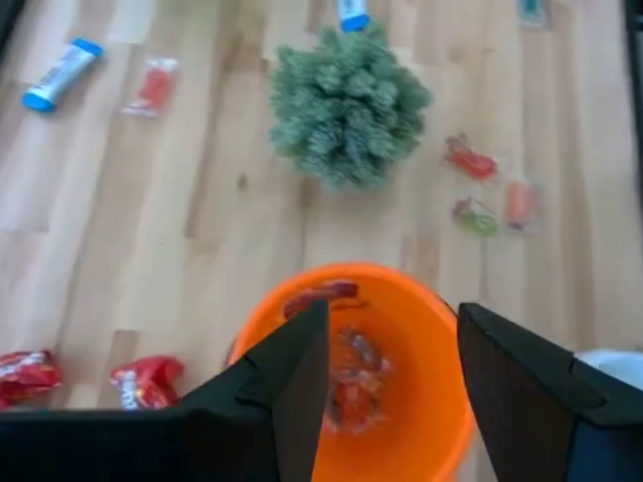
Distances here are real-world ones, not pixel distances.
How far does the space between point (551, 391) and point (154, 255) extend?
16.83 inches

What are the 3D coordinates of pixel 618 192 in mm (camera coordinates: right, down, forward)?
(339, -56, 467)

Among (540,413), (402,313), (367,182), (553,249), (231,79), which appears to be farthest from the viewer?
(231,79)

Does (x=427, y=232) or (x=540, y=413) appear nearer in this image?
(x=540, y=413)

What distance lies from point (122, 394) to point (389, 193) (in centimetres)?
31.7

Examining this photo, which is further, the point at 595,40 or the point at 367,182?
the point at 595,40

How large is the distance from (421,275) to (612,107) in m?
0.325

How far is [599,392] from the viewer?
60 mm

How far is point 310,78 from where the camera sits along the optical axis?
14.11 inches

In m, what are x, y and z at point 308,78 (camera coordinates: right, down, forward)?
(-0.010, -0.133, 0.359)

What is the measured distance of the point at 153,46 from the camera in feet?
1.665

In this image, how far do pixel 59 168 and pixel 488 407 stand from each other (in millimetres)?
497

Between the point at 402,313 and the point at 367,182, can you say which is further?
the point at 367,182

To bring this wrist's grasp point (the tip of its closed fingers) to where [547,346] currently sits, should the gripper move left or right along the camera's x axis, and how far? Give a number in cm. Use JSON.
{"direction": "right", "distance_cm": 2.3}

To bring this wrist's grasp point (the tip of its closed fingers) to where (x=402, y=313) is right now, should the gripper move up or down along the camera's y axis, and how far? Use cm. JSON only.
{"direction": "down", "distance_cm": 3.8}

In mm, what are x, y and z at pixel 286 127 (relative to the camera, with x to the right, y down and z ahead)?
(-28, -93, 360)

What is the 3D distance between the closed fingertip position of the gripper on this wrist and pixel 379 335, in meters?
0.293

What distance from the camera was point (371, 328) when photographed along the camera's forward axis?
39.4cm

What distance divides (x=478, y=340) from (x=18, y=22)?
621mm

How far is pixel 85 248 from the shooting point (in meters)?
0.442

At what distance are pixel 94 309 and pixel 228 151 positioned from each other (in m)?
0.203

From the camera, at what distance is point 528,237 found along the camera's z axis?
0.450 m

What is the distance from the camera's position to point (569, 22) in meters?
0.532

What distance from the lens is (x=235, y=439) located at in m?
0.044

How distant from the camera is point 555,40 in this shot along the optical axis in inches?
20.60

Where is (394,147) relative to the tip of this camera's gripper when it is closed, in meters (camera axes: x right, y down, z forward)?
(0.043, -0.098, 0.254)

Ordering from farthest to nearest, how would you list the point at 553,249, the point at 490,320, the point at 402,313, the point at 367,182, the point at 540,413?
the point at 553,249 > the point at 367,182 > the point at 402,313 > the point at 490,320 > the point at 540,413
